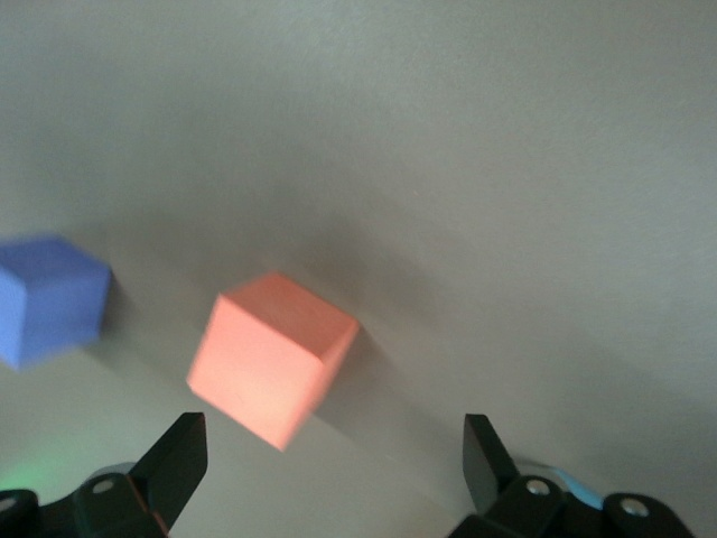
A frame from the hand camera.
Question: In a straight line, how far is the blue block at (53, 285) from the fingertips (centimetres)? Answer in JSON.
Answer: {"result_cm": 22.1}

